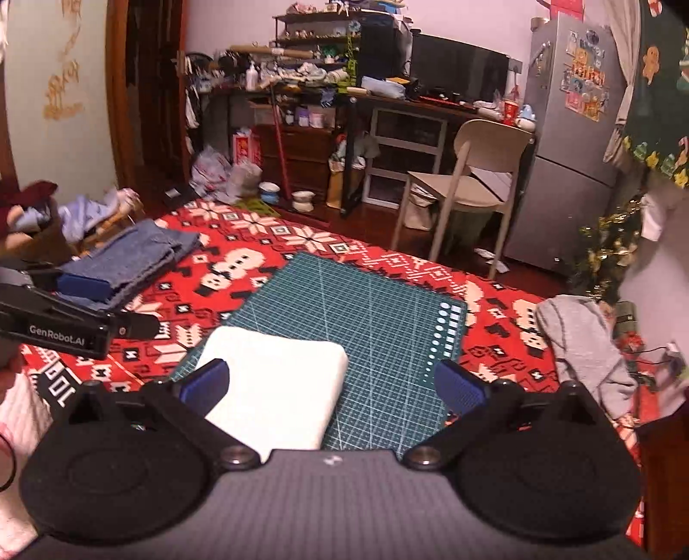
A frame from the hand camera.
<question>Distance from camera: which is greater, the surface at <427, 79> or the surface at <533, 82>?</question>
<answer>The surface at <427, 79>.</answer>
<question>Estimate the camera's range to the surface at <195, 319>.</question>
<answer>Approximately 41cm.</answer>
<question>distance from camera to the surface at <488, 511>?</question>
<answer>Approximately 4cm.</answer>
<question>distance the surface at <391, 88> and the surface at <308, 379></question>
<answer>Approximately 153cm.</answer>
